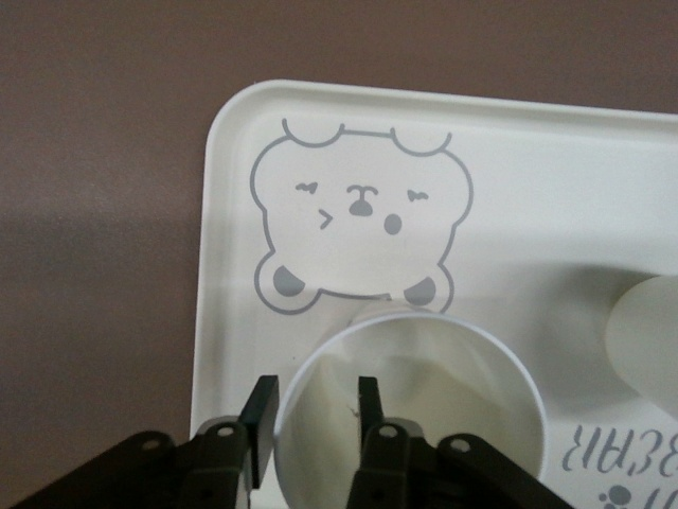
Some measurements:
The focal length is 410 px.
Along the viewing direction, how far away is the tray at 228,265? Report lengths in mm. 192 mm
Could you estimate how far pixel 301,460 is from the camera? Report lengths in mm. 130 mm
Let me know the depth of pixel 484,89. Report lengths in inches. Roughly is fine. 8 in
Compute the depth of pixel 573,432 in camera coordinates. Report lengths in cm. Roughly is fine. 20 cm
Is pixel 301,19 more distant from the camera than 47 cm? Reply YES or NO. NO
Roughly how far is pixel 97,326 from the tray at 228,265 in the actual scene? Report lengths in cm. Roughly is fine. 7 cm
